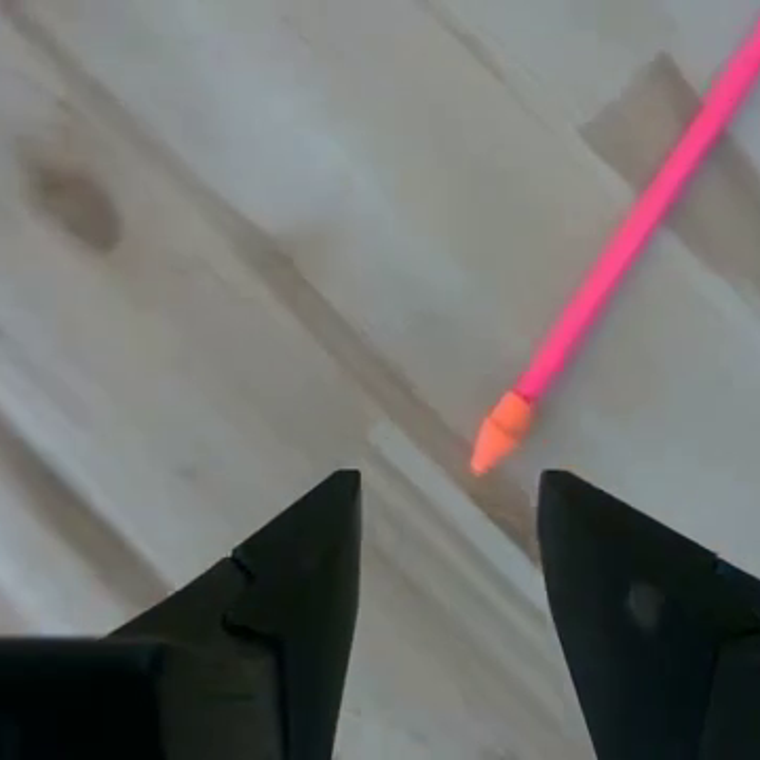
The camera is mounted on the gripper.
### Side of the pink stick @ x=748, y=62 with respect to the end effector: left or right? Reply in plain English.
Measured against the claw, the pink stick @ x=748, y=62 lies right.

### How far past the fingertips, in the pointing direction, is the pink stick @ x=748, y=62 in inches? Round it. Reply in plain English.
Depth-wise, along the approach, the pink stick @ x=748, y=62 lies in front of the fingers by 4 inches.

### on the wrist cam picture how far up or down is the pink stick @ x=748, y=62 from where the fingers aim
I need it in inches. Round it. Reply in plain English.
The TCP, moving up or down in the tool frame to center on the pink stick @ x=748, y=62, needs to go 3 inches up.

